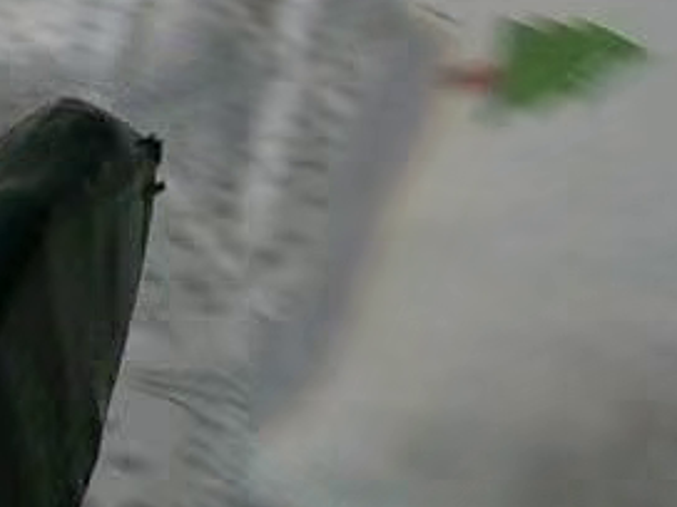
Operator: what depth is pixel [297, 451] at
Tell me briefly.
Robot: Close to 11.0 inches.
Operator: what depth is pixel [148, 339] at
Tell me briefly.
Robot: Close to 14.3 inches.
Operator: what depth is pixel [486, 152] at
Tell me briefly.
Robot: Close to 10.9 inches.
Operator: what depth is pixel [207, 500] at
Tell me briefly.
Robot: Close to 12.9 inches.
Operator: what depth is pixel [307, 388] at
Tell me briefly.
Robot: Close to 11.4 inches.
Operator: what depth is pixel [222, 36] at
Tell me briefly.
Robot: Close to 19.4 inches.
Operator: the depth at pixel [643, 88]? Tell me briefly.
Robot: I'd estimate 10.4 inches.
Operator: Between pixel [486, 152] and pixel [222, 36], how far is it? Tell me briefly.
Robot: I'd say 9.8 inches.
